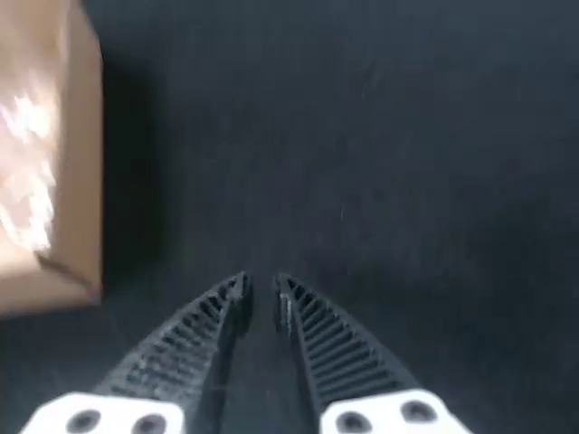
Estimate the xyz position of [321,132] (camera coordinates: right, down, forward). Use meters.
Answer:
(0.017, -0.038, 0.196)

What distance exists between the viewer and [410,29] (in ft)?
0.72

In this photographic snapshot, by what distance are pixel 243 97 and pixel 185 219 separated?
0.07 metres

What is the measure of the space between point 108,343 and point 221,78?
5.19 inches

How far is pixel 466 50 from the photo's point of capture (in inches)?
8.54

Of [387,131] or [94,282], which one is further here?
[387,131]

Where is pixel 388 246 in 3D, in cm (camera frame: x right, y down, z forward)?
(4.4, 1.5, 17.7)

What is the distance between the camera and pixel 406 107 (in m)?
0.20

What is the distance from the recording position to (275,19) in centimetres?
22.0

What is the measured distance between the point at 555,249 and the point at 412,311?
70 millimetres

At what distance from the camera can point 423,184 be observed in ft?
0.62

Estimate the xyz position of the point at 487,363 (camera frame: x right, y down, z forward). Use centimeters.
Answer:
(7.9, 5.9, 16.2)

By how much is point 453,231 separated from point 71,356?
0.17 metres

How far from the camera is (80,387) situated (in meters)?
0.16

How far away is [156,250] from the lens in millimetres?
175

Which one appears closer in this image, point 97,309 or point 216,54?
point 97,309

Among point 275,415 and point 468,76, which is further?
point 468,76

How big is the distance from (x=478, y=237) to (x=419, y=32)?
4.51 inches

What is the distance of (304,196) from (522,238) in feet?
0.32

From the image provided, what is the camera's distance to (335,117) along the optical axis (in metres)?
0.20

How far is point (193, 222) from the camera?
17.9 cm
